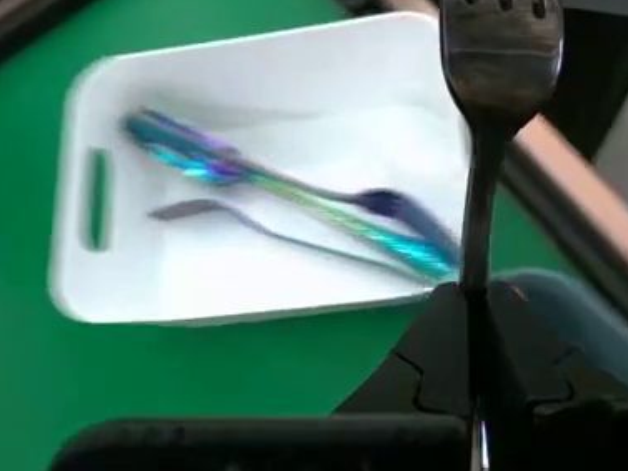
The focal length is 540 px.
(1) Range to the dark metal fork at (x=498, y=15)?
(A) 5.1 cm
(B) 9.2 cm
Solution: B
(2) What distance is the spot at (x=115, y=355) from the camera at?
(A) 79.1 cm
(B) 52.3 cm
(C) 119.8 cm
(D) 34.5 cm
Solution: D
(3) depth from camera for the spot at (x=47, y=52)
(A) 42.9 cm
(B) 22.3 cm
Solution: A
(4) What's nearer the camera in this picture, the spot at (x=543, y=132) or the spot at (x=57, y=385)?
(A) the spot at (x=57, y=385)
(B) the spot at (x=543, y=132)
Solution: B
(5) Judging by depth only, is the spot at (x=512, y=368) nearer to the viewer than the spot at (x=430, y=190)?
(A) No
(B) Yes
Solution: B
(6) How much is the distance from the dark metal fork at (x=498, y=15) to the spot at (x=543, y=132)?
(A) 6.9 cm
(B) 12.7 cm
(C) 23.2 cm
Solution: C
